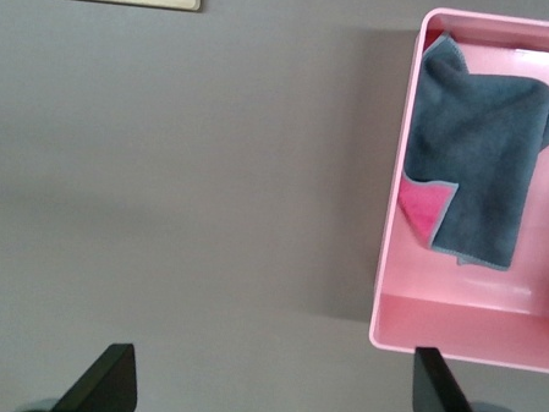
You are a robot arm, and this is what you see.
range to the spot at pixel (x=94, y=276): 61 centimetres
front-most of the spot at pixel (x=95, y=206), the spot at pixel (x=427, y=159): The spot at pixel (x=427, y=159)
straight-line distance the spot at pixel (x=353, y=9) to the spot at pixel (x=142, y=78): 24 centimetres
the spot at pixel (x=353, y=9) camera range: 47 centimetres
